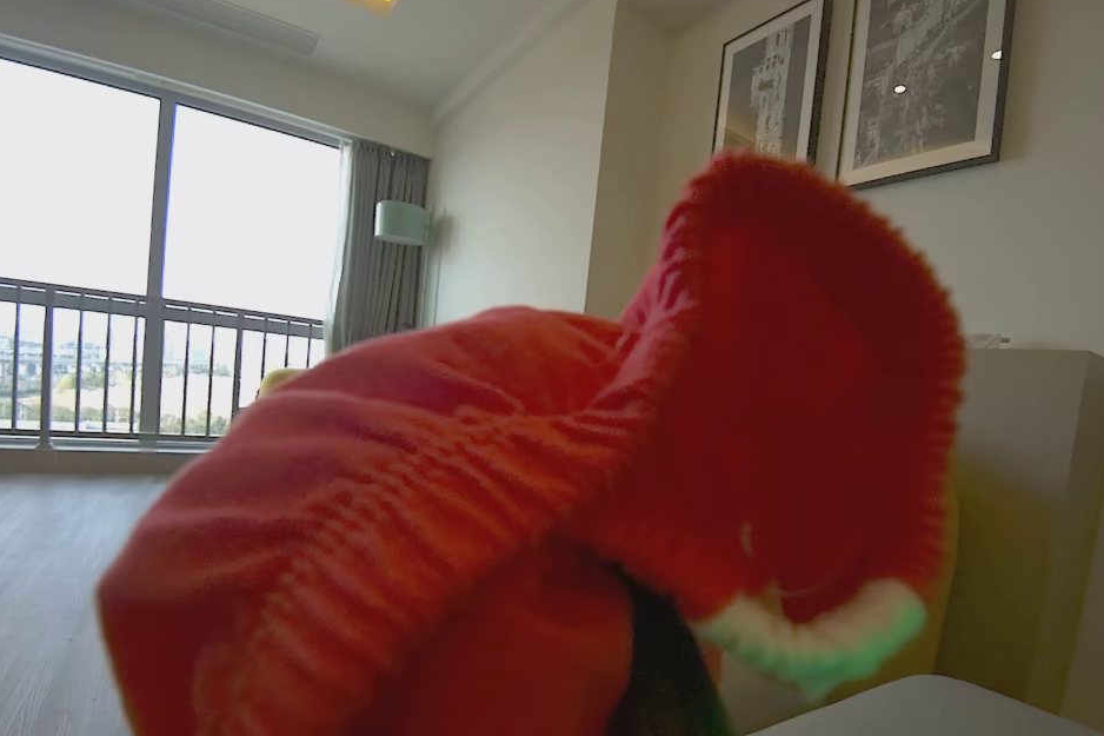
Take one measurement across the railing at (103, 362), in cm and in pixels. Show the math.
True size ≈ 69.2 cm
Edge pixels: (95, 436), (111, 291)
Apparent size = √((111 - 95)² + (436 - 291)²) = 146 px
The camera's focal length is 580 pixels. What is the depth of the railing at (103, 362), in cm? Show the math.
Depth = focal length × true size / apparent size = 580 × 69.2 / 146 = 274.9 cm
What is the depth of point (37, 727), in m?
0.983
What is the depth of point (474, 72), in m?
2.822
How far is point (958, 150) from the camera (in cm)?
132.3
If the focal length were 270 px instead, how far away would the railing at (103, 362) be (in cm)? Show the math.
Depth = focal length × true size / apparent size = 270 × 69.2 / 146 = 128.0 cm
